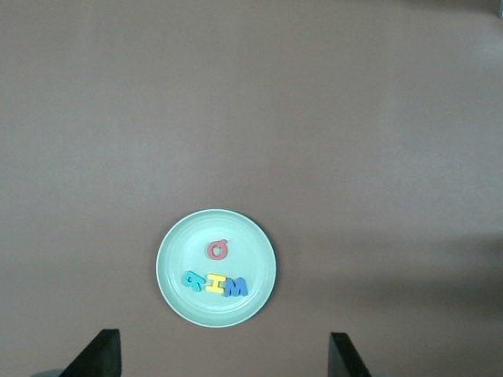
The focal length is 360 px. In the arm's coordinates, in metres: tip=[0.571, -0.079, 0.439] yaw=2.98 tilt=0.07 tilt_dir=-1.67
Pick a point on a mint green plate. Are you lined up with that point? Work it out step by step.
Mint green plate: pixel (249, 260)
Where the gripper would land: (243, 247)
Error right in the image ≈ 0.010 m
Error up in the image ≈ -0.023 m
Image right, in the arm's axes = (cos(yaw), sin(yaw)) = (cos(2.98), sin(2.98)) = (-0.987, 0.161)
Image up, in the arm's axes = (-sin(yaw), cos(yaw)) = (-0.161, -0.987)
Move = error right * image right + error up * image up = 0.010 * (-0.987, 0.161) + (-0.023) * (-0.161, -0.987) = (-0.006, 0.024) m
Goal = tip + move = (0.571, -0.079) + (-0.006, 0.024) = (0.565, -0.055) m
Length of the move = sqrt((-0.006)^2 + 0.024^2) = 0.025 m
Lined up (within 0.02 m)? 0.025 >= 0.02, so no
